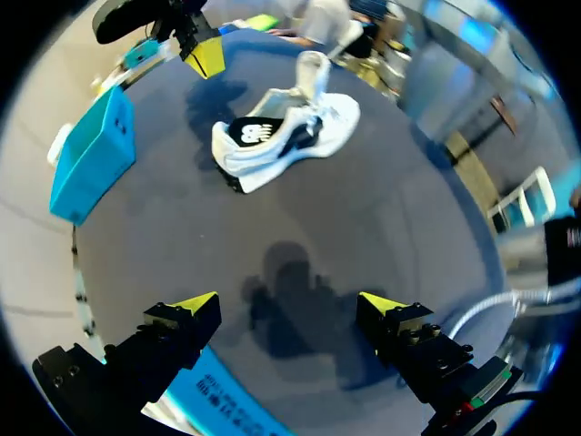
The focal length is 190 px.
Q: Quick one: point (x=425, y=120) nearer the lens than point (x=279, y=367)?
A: No
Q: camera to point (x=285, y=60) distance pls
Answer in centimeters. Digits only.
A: 45.6
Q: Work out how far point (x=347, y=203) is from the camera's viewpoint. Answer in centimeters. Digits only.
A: 31.0
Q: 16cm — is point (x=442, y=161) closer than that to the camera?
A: No
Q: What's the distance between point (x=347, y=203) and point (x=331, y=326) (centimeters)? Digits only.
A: 19.9
